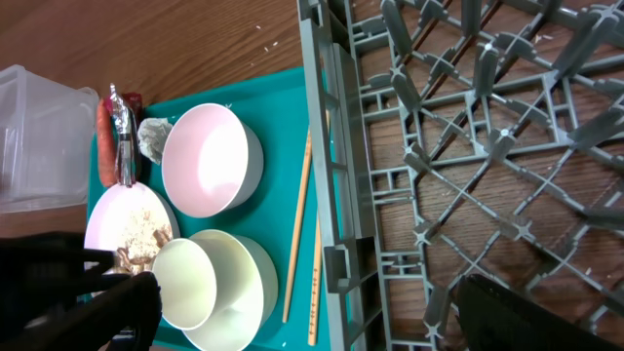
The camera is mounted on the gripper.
Operator: If the photo were rotated 180 degrees, which side would the bowl at (213, 157) end up on, left or right?
A) right B) left
Robot: A
Operator: If someone accidentally deleted half the image and the bowl at (213, 157) survived, which half went, left or right?
A) left B) right
Robot: B
